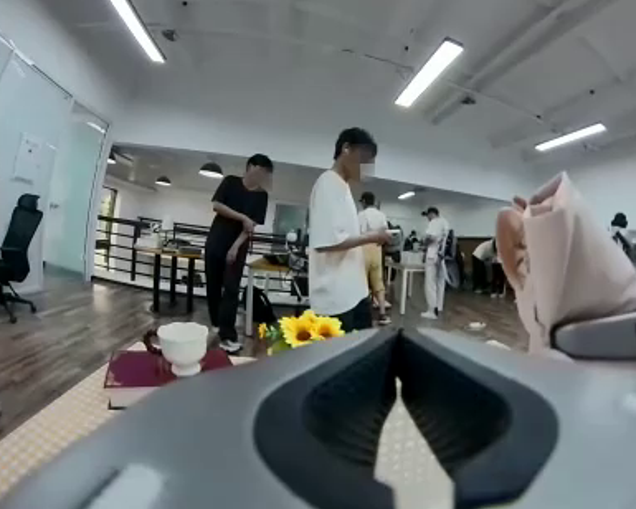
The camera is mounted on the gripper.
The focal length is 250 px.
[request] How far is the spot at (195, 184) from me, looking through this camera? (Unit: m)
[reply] Its depth is about 6.148 meters.
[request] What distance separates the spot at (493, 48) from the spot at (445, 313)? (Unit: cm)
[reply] Roughly 377.3 centimeters.
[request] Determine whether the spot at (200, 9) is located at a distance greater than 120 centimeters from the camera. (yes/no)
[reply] Yes.
